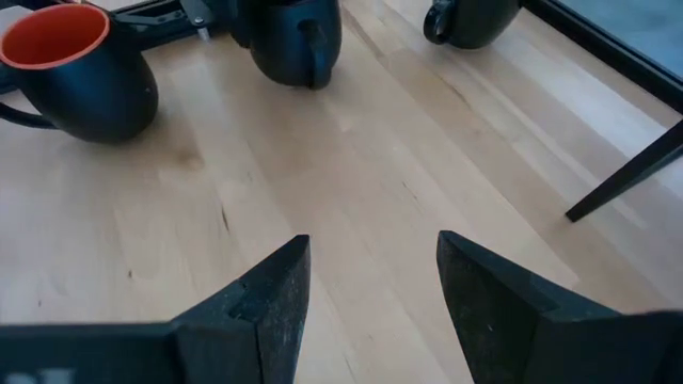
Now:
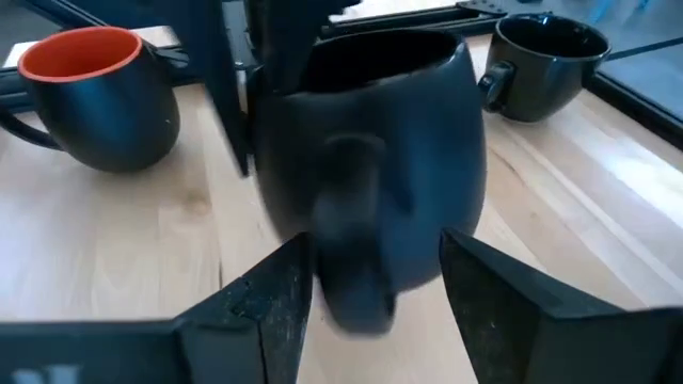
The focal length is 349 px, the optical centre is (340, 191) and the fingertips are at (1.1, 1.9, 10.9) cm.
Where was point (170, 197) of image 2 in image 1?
[164, 159]
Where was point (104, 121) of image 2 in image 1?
[91, 98]
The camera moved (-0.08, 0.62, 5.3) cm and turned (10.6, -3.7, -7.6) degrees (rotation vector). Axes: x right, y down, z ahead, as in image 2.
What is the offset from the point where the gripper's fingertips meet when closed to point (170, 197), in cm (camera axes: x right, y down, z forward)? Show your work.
Same point in image 1: (164, 159)
Lens distortion: small
Without the rotation = (164, 159) rotated by (-10.6, 3.7, 7.6) degrees = (194, 203)
Disparity in x = 194 − 170 = 24 px
Pixels from centre = 194 − 340 = -146 px
Depth = (focal length × move right − pixels from centre × move ahead) ÷ disparity = (349 × (-0.08) − (-146) × 5.3) ÷ 24 = (-27.92 − (-773.8)) ÷ 24 = 745.88 ÷ 24 = 31.1 cm
Right of the camera ≈ -15.3 cm
Down from the camera ≈ 0.6 cm
Offset = (right, down, depth) − fingertips = (-15.3, 0.6, 31.1) − (1.1, 1.9, 10.9) = (-16.4, -1.3, 20.2) cm
Between the fingers? no
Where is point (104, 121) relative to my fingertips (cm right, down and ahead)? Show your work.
Same point in image 1: (91, 98)
Lens distortion: small
Without the rotation = (91, 98) rotated by (-10.6, 3.7, 7.6) degrees = (141, 139)
Disparity in x = 141 − 104 = 37 px
Pixels from centre = 141 − 340 = -199 px
Depth = (focal length × move right − pixels from centre × move ahead) ÷ disparity = (349 × (-0.08) − (-199) × 5.3) ÷ 37 = (-27.92 − (-1054.7)) ÷ 37 = 1026.78 ÷ 37 = 27.8 cm
Right of the camera ≈ -19.1 cm
Down from the camera ≈ -5.6 cm
Offset = (right, down, depth) − fingertips = (-19.1, -5.6, 27.8) − (1.1, 1.9, 10.9) = (-20.2, -7.5, 16.9) cm
Between the fingers? no
